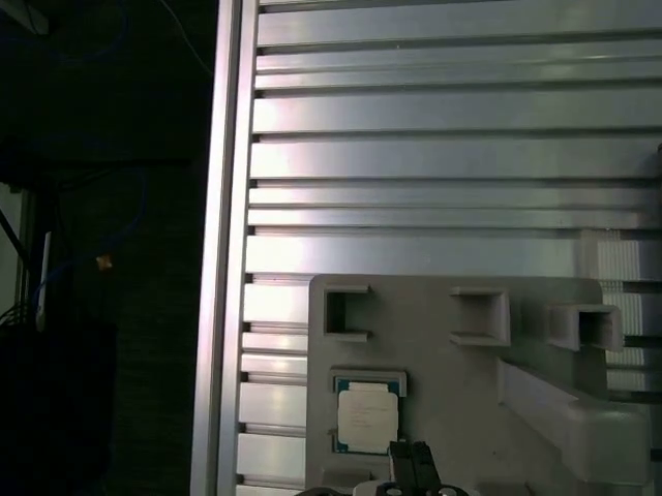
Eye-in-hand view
Prompt: How far off is the spot at (273,420) from whoever took this picture?
Response: ~32.4 cm

Prompt: Farther one, the spot at (63,52) or the spot at (487,333)?
Response: the spot at (63,52)

Prompt: Which is nearer in depth, the spot at (34,149) or the spot at (552,133)?
Response: the spot at (552,133)

Prompt: How far from the camera would you say the spot at (338,241) is?
Response: ~32.6 cm

Prompt: Compute the depth of the spot at (77,142) in camera coordinates.
Response: ~134.4 cm

